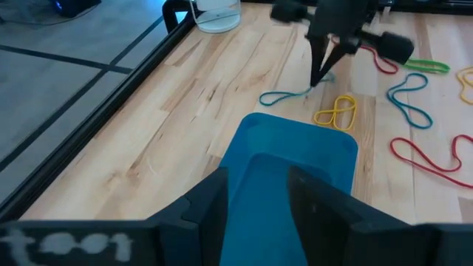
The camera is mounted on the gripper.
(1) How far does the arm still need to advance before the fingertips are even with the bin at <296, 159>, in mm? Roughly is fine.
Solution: 186 mm
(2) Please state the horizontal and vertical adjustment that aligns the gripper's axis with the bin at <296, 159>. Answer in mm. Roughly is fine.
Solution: Right: 65 mm; down: 81 mm
